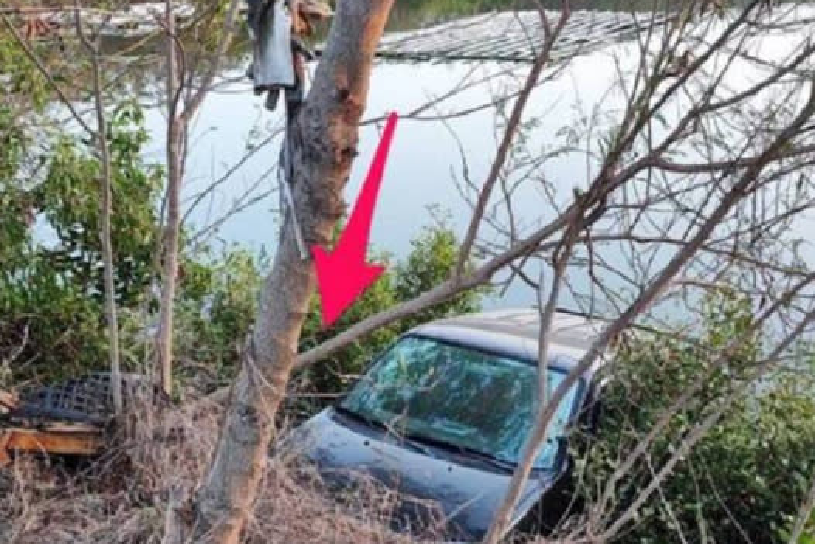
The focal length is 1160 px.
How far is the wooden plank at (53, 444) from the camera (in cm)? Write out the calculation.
Endpoints: (4, 439), (103, 442)
Physical span ≈ 32.0 cm
Span in pixels = √((103 − 4)² + (442 − 439)²) = 99 px
Depth = focal length × physical span ÷ span in pixels = 1160 × 32.0 ÷ 99 = 374.9 cm
